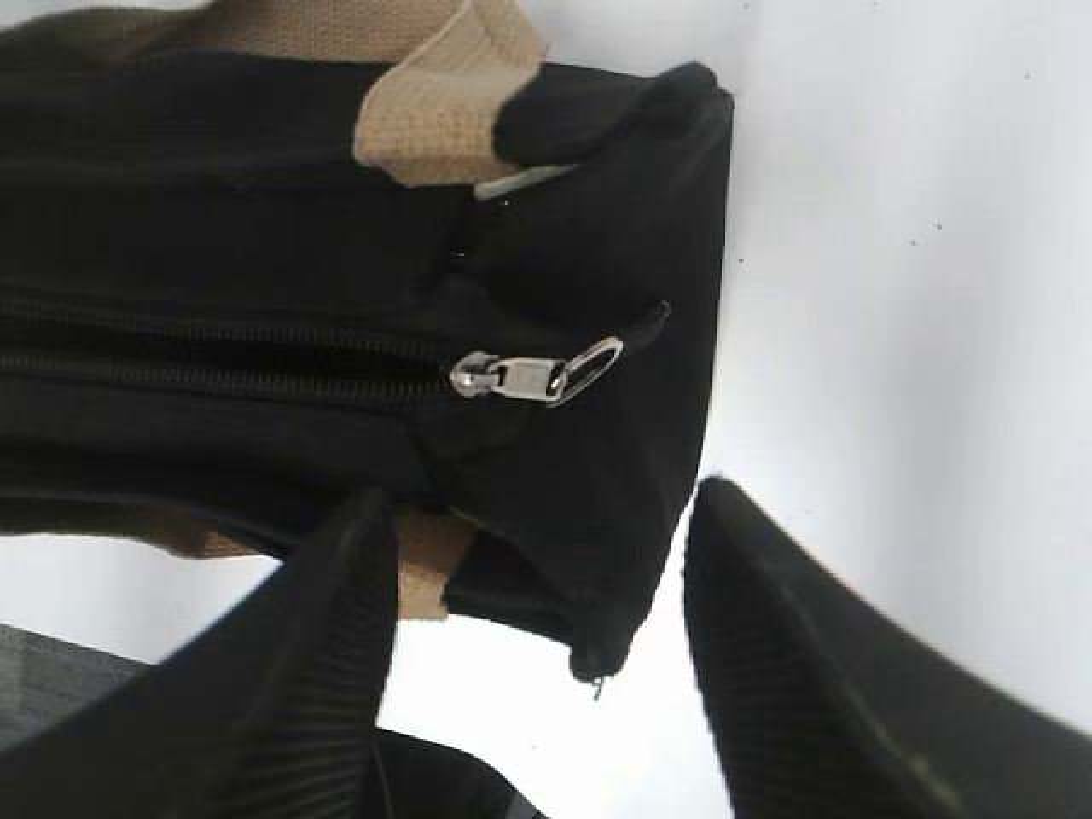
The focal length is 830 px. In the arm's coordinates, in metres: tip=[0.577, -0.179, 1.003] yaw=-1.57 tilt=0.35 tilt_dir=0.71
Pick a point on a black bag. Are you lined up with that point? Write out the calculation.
Black bag: at (256, 331)
Going straight down, the gripper lands at: (613, 428)
Error right in the image ≈ -0.059 m
Error up in the image ≈ 0.028 m
Image right, in the arm's axes = (cos(yaw), sin(yaw)) = (cos(-1.57), sin(-1.57)) = (0.001, -1.000)
Image up, in the arm's axes = (-sin(yaw), cos(yaw)) = (1.000, 0.001)
Move = error right × image right + error up × image up = -0.059 × (0.001, -1.000) + 0.028 × (1.000, 0.001) = (0.028, 0.059) m
Goal = tip + move = (0.577, -0.179) + (0.028, 0.059) = (0.605, -0.120) m
Distance to move = √(0.028² + 0.059²) = 0.065 m
Lined up (within 0.02 m)? 0.065 ≥ 0.02, so no
